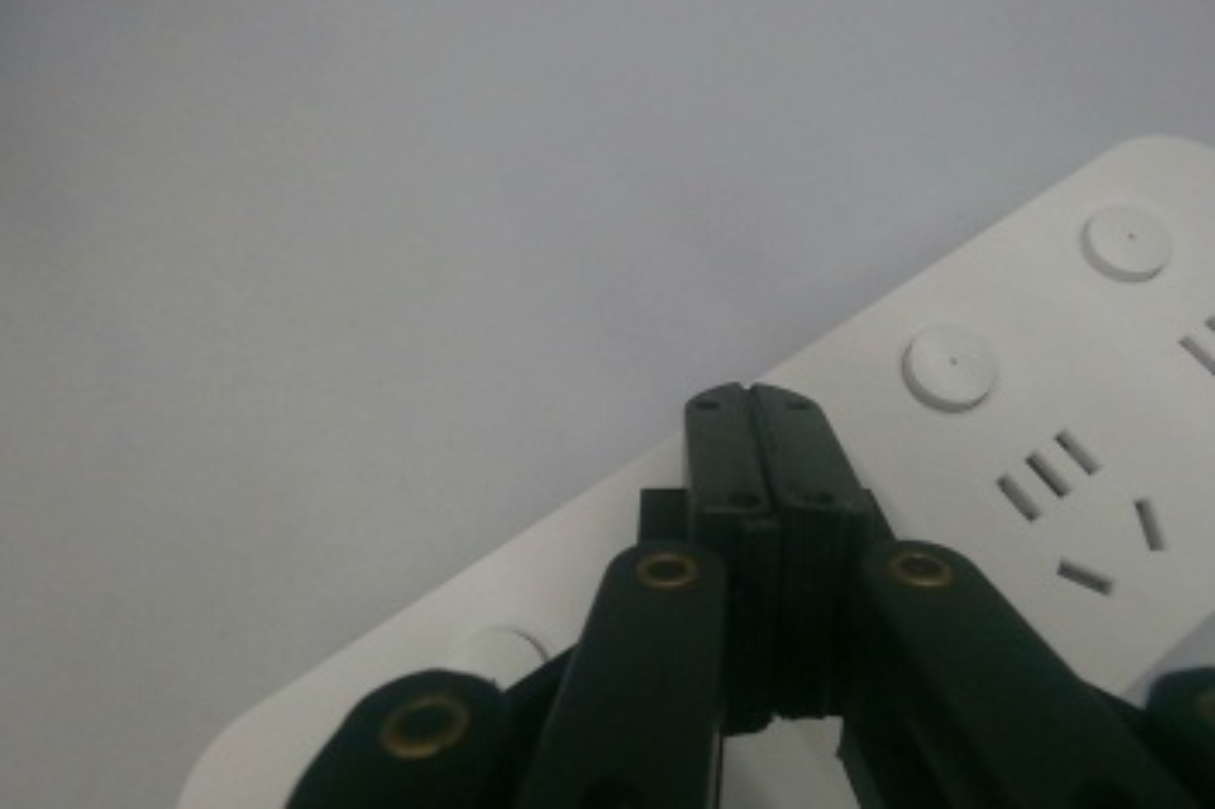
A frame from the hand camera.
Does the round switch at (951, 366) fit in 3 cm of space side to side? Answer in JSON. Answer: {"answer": true}
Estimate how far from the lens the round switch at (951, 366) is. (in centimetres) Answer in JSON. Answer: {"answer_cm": 12.1}
